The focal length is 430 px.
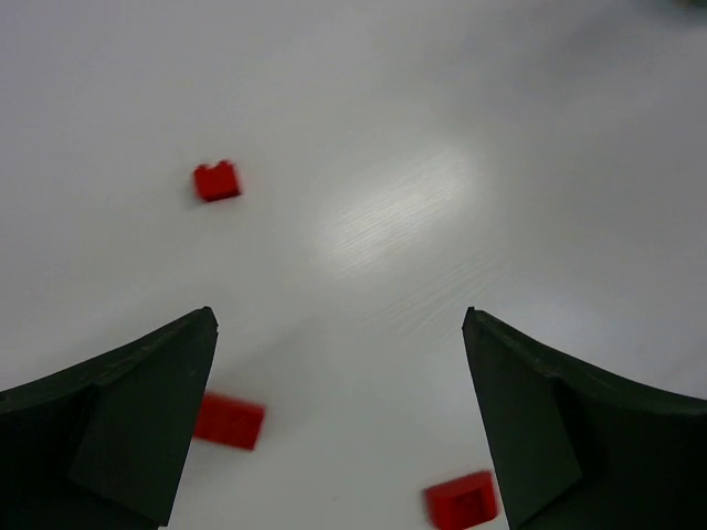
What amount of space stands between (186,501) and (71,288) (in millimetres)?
187

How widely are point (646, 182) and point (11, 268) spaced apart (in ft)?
1.807

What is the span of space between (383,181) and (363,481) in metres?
0.254

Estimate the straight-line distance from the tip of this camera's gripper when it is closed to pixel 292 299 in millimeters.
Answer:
210

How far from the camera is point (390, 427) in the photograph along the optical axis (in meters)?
0.366

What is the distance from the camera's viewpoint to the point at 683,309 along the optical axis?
419 mm

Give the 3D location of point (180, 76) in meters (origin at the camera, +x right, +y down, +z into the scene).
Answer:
(-0.140, -0.150, 0.340)

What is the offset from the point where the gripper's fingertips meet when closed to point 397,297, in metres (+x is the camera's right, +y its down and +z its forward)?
(0.040, 0.009, 0.220)

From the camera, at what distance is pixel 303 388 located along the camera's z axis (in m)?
0.354

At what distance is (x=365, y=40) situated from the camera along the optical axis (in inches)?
14.48

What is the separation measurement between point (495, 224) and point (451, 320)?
0.311 feet

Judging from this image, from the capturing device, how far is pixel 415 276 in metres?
0.372

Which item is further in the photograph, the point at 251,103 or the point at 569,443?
the point at 251,103

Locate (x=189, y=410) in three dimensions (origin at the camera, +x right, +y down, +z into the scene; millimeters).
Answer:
(-49, 42, 126)

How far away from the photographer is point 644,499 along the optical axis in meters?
0.061

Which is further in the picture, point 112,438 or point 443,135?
point 443,135

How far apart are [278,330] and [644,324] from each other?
344 millimetres

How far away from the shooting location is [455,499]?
35.4cm

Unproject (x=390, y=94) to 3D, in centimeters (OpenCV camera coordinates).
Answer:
(2.8, -14.7, 37.1)

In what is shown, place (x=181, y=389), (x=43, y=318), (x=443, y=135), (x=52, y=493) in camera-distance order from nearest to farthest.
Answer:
(x=52, y=493)
(x=181, y=389)
(x=43, y=318)
(x=443, y=135)

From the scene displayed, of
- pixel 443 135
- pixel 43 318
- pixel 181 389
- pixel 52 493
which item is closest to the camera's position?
pixel 52 493

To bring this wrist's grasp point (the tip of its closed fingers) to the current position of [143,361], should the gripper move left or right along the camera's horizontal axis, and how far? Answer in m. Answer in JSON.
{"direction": "left", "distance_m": 0.043}

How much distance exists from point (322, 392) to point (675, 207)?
0.383 meters

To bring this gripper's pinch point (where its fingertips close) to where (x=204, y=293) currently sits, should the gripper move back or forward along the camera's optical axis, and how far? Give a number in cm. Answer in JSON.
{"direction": "forward", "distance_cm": 19.2}

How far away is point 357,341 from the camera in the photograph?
362 millimetres

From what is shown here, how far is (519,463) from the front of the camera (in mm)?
101
